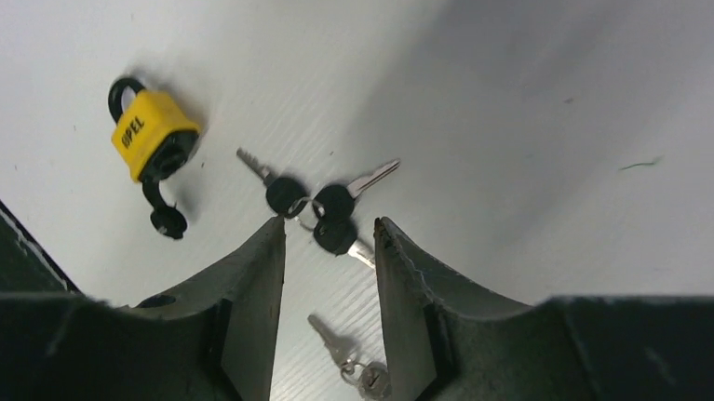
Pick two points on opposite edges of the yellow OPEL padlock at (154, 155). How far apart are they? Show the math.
Real size ≈ 4.6 cm
Endpoints: (129, 168), (200, 133)
Size in the image = sqrt((200 - 129)^2 + (168 - 133)^2) = 79 px
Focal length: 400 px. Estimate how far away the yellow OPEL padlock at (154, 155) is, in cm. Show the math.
Distance from the camera = focal length * real size / size in the image = 400 * 4.6 / 79 = 23.3 cm
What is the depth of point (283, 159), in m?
0.24
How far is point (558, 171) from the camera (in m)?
0.20
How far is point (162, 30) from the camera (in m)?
0.25
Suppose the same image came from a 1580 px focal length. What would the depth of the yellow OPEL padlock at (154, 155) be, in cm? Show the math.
Distance from the camera = focal length * real size / size in the image = 1580 * 4.6 / 79 = 92.0 cm
